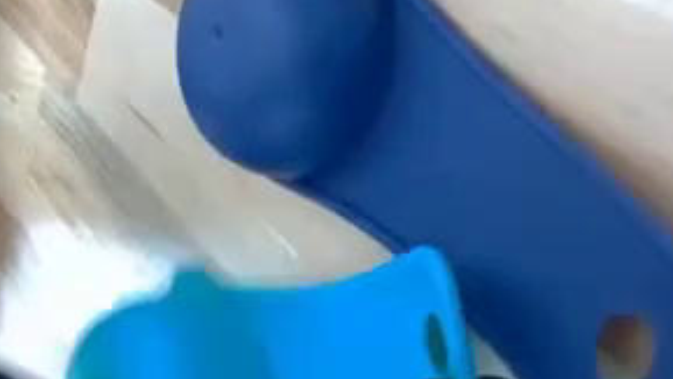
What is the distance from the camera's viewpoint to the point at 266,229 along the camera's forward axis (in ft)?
0.505

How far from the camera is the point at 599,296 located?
96 mm

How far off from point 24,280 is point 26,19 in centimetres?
8.3

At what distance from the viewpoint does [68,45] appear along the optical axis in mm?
224

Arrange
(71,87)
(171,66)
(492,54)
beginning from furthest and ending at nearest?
(71,87)
(171,66)
(492,54)

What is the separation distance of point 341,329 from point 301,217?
2.5 cm

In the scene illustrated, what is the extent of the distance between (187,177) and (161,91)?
24mm

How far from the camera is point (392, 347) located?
0.395 ft

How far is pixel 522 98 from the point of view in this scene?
108 mm

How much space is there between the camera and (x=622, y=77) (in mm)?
96

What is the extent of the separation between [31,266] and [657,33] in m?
0.211

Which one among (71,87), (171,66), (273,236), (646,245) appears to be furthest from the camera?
(71,87)

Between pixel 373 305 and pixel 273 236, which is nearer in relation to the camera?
pixel 373 305

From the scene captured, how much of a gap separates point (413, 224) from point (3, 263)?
0.629 feet

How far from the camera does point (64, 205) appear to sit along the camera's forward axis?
225mm

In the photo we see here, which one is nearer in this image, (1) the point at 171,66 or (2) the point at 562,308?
(2) the point at 562,308

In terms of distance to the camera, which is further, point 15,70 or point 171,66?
point 15,70

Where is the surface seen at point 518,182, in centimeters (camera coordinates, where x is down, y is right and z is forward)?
(-0.1, 2.6, 10.8)

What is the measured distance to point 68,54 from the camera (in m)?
0.224

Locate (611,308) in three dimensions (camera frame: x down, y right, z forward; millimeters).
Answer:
(16, 36, 95)

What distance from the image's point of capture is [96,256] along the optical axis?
0.210m

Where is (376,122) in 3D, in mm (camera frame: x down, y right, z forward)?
(-11, 7, 131)
